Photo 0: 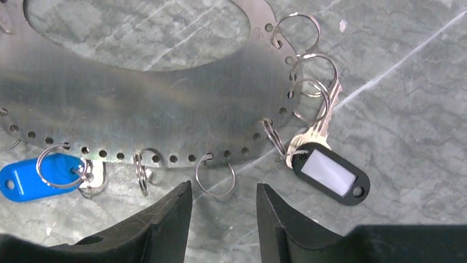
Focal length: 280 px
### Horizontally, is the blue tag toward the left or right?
Left.

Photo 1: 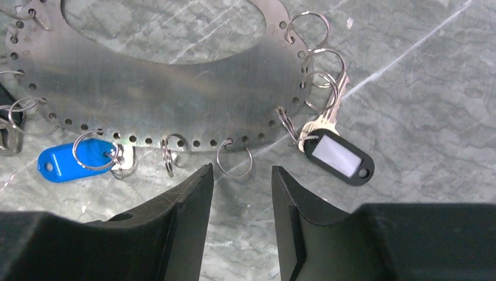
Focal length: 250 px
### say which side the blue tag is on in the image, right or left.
Left.

